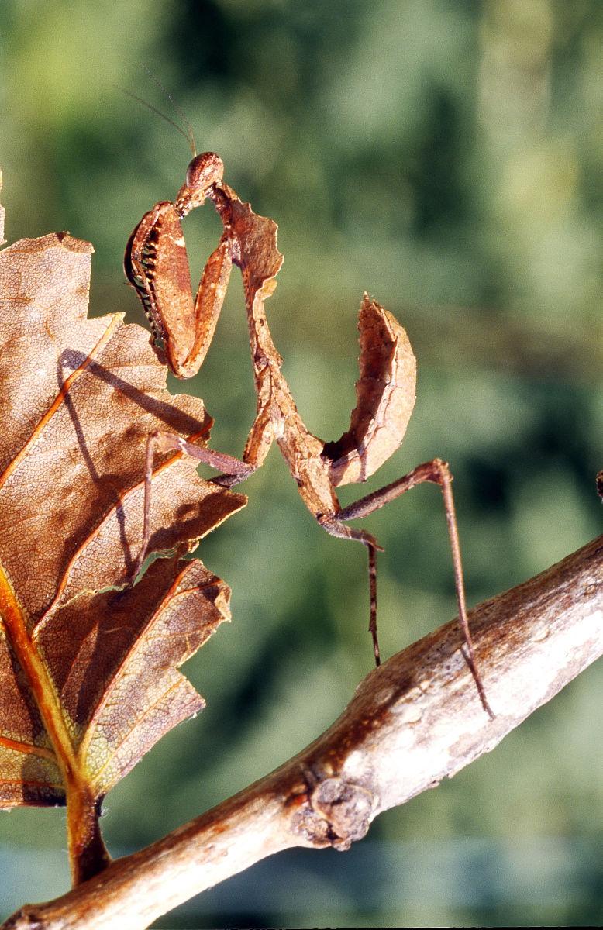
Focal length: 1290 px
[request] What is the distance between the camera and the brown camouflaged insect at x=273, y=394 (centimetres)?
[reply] around 9.8 cm
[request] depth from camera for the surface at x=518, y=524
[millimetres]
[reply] around 111 mm
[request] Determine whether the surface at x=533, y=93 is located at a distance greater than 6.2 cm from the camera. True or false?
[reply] true
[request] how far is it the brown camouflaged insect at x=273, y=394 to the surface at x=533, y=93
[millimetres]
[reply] around 34 mm
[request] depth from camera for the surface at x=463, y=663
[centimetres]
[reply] around 7.7 cm
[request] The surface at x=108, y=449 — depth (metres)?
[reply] around 0.082 m
